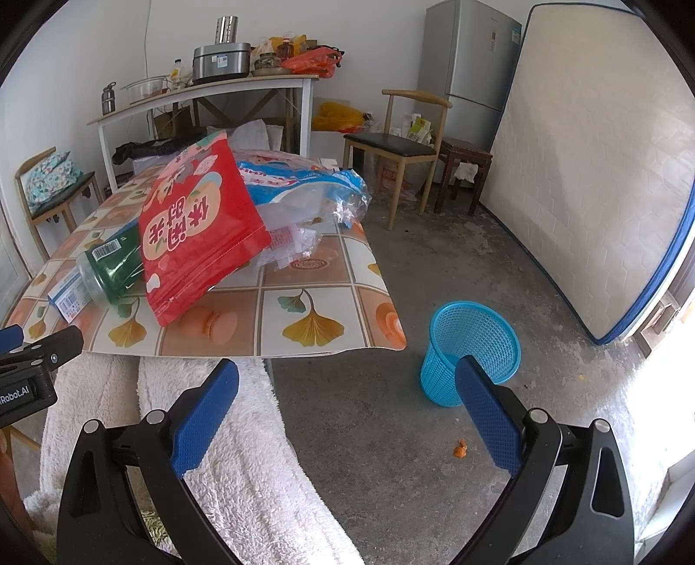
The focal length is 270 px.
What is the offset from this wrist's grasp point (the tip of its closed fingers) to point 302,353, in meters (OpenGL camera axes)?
(-0.036, -0.018, -0.085)

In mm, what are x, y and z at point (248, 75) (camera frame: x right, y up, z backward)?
(-441, 977, -888)

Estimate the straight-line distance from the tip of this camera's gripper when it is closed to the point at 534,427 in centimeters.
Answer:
9.2

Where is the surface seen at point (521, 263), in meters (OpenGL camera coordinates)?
(0.983, 0.131, -1.241)

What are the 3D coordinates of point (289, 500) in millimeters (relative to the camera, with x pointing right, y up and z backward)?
(-45, -176, -165)

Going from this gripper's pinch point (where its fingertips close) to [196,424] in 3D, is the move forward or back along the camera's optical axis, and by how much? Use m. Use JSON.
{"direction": "back", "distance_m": 0.062}

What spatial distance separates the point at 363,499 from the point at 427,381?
0.35m

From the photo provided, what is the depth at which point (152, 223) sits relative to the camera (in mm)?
219

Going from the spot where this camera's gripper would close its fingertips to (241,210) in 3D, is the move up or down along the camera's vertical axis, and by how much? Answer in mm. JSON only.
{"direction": "up", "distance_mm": 98}

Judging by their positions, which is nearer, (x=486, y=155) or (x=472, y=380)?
(x=472, y=380)

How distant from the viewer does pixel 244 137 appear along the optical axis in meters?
1.37

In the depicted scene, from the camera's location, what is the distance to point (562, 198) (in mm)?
1013

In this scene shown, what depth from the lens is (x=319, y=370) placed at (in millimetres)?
728

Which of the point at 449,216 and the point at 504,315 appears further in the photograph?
the point at 449,216

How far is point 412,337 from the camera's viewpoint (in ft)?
2.75

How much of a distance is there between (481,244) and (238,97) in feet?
7.18

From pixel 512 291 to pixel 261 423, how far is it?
1207mm

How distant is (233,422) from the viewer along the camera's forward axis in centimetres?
19.7

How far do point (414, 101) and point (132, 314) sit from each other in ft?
8.46

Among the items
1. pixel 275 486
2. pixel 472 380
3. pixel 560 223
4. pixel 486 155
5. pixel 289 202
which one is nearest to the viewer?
pixel 472 380

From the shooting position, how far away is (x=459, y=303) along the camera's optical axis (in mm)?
658

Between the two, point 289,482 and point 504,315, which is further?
point 504,315

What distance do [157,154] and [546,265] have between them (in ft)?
7.24

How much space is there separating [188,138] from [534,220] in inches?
82.29

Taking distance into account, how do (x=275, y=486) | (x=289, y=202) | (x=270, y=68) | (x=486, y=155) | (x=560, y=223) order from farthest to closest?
(x=486, y=155) → (x=560, y=223) → (x=270, y=68) → (x=289, y=202) → (x=275, y=486)

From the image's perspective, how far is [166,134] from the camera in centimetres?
139.1

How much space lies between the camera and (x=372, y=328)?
0.798 feet
